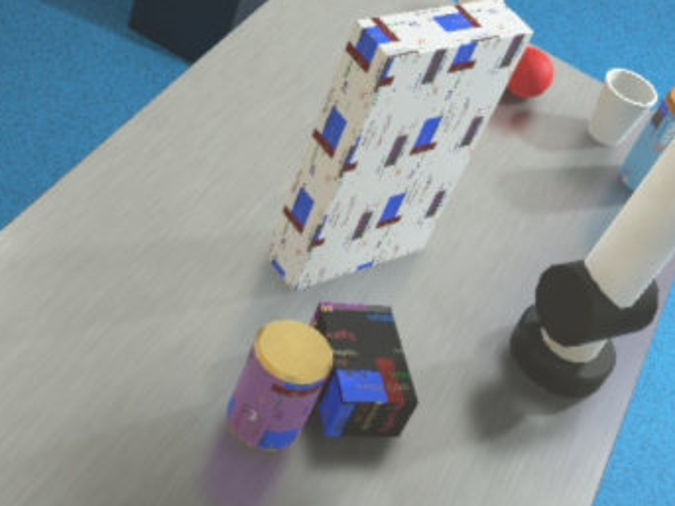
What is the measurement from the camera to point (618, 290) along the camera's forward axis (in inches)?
48.48

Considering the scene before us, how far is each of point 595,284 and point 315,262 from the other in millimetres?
292

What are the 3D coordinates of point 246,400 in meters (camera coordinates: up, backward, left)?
(-0.135, -1.116, 0.082)

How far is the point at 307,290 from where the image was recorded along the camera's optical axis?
1315mm

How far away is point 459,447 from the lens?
1225mm

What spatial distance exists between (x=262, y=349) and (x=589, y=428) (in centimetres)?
41.2

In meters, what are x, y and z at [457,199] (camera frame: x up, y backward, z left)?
(0.066, -1.504, -0.148)

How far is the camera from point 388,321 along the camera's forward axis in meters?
1.24

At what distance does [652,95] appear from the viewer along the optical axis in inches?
65.73

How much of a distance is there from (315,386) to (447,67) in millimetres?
329

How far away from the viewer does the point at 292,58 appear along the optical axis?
160.4 cm

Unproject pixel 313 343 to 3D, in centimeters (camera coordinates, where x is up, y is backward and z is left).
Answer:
(-8.2, -111.1, 2.1)

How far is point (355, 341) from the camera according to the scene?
1202mm

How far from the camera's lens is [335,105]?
1.17 meters

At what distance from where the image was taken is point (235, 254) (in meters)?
1.32
